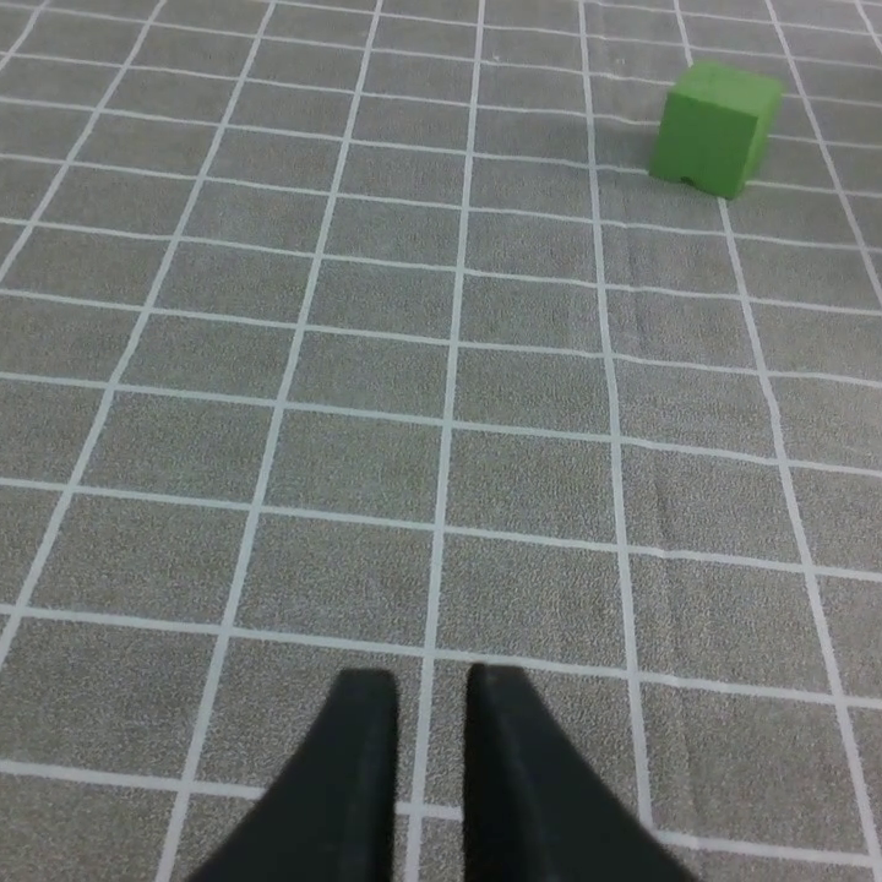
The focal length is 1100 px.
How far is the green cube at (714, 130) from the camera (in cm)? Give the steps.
Actual span ≈ 4.3 cm
Edges: (697, 187), (733, 68)
Apparent span = √((733 − 697)² + (187 − 68)²) = 124 px
Depth = focal length × actual span / apparent span = 1100 × 4.3 / 124 = 38.1 cm
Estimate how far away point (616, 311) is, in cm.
35.0
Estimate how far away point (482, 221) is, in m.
0.378
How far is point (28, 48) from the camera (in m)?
0.446
